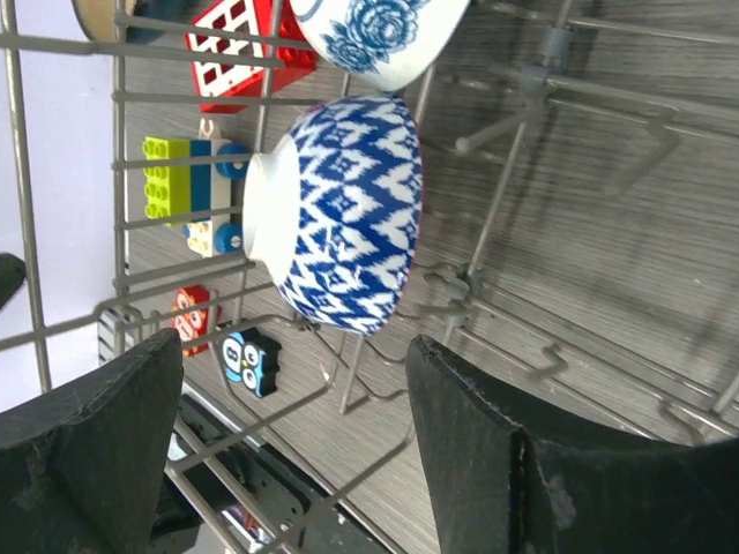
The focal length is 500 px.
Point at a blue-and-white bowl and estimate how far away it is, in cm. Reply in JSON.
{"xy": [331, 214], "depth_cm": 19.1}
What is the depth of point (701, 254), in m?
0.205
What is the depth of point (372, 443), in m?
0.365
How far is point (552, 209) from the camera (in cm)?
24.4
